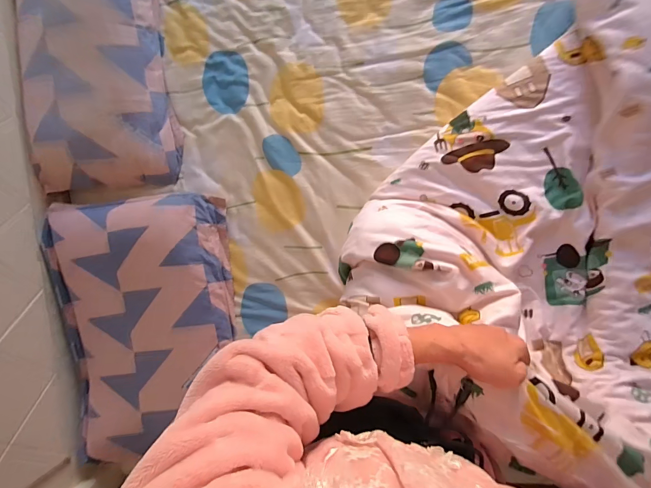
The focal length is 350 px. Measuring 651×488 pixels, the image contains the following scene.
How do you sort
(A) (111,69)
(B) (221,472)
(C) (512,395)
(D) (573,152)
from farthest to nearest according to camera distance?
(A) (111,69), (D) (573,152), (C) (512,395), (B) (221,472)

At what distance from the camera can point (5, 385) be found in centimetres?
72.3

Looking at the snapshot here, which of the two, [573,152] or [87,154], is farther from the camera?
[87,154]

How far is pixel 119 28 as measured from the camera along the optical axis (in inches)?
31.17

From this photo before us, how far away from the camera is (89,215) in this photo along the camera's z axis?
0.844m

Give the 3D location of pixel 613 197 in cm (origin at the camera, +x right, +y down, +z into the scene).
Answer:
(51.4, -8.2, 63.6)

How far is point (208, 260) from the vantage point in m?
0.839

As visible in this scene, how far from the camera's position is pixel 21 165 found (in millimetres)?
823

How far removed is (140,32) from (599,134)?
3.233 feet

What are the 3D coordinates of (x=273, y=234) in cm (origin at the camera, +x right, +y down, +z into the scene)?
(-13.0, -2.4, 86.9)

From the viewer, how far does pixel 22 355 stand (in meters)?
0.762

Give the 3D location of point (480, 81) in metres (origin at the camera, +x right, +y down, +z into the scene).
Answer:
(0.339, -0.355, 0.784)

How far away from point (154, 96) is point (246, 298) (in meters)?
0.538

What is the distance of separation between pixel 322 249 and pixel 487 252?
36.6 centimetres

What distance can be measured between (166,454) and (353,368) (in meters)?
0.167

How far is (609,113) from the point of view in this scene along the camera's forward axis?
62.1 centimetres

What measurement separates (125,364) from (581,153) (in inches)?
43.10

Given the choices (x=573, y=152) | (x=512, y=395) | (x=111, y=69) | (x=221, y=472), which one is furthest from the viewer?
(x=111, y=69)

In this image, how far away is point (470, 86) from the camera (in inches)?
31.10

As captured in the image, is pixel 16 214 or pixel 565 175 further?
pixel 16 214

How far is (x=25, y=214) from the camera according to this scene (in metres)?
0.816

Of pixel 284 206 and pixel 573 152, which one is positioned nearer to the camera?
pixel 573 152

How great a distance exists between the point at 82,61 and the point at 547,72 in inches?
38.06
